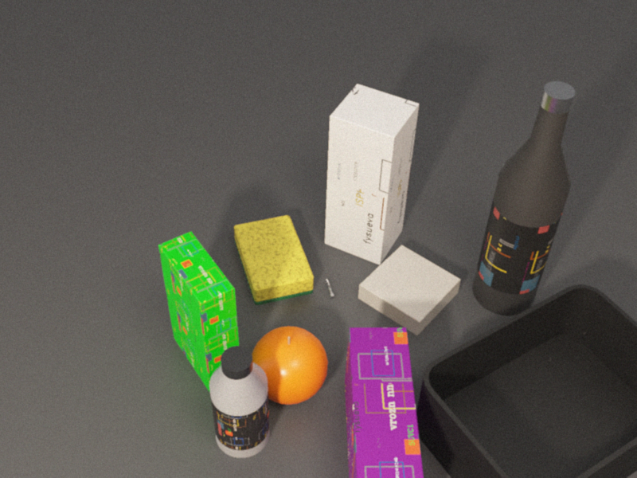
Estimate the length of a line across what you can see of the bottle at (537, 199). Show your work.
Real size ≈ 7.3 cm
Endpoints: (496, 187), (563, 208)
Size in the image = √((563 − 496)² + (208 − 187)²) = 70 px
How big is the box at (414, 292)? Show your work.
Real size ≈ 9.2 cm
Endpoints: (377, 268), (441, 309)
Size in the image = √((441 − 377)² + (309 − 268)²) = 76 px
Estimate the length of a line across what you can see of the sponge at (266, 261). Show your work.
Real size ≈ 7.6 cm
Endpoints: (244, 268), (302, 250)
Size in the image = √((302 − 244)² + (268 − 250)²) = 61 px
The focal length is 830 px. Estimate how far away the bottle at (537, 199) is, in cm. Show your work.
Distance = focal length × real size ÷ size in the image = 830 × 7.3 ÷ 70 = 86.6 cm
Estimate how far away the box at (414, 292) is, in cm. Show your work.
Distance = focal length × real size ÷ size in the image = 830 × 9.2 ÷ 76 = 100.5 cm
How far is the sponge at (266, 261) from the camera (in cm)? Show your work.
Distance = focal length × real size ÷ size in the image = 830 × 7.6 ÷ 61 = 103.4 cm
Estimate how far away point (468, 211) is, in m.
1.124
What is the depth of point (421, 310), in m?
0.968
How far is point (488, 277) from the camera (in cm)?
97.2
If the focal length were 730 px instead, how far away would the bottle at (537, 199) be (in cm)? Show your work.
Distance = focal length × real size ÷ size in the image = 730 × 7.3 ÷ 70 = 76.1 cm
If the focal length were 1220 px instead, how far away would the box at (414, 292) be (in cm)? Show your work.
Distance = focal length × real size ÷ size in the image = 1220 × 9.2 ÷ 76 = 147.7 cm
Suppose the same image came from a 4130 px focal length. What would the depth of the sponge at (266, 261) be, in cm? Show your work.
Distance = focal length × real size ÷ size in the image = 4130 × 7.6 ÷ 61 = 514.6 cm
